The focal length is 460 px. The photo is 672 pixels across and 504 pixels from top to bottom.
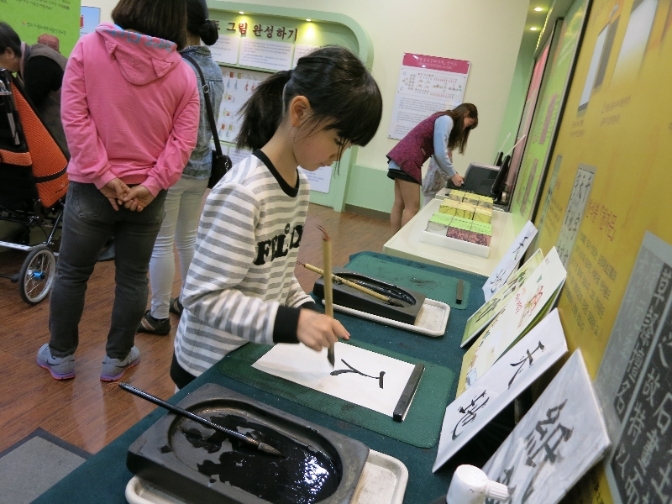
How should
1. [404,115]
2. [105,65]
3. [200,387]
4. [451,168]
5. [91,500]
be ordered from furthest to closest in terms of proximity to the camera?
1. [404,115]
2. [451,168]
3. [105,65]
4. [200,387]
5. [91,500]

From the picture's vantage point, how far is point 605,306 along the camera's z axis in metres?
0.60

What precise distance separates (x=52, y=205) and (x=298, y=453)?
7.41 ft

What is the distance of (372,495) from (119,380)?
4.60ft

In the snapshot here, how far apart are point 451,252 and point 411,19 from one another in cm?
384

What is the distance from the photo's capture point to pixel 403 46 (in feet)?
15.7

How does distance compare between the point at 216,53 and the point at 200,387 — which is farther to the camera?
the point at 216,53

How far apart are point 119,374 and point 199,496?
138cm

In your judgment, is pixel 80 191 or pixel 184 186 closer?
pixel 80 191

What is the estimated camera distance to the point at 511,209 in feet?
9.26

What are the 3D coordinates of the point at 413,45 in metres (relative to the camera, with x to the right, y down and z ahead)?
(0.80, -2.12, 4.74)

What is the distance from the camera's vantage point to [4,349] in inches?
68.9

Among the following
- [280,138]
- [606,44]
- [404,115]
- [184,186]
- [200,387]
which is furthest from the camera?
[404,115]

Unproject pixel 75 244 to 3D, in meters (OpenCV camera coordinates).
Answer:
(-0.80, -0.02, 1.41)

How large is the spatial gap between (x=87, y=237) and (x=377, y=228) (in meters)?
3.51

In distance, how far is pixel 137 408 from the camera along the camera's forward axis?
156 centimetres

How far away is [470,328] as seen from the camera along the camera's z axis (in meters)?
1.05

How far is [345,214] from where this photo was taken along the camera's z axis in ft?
16.9

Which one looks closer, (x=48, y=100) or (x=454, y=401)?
(x=454, y=401)

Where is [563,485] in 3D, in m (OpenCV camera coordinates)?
(0.22, 0.22, 0.44)

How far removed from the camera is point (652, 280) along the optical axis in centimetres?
47

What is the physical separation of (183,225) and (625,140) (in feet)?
5.71

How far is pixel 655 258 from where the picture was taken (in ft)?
1.55
